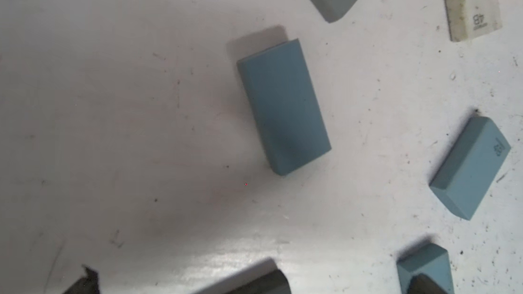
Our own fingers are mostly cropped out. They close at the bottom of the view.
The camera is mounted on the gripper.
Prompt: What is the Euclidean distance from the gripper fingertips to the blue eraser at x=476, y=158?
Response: approx. 0.13m

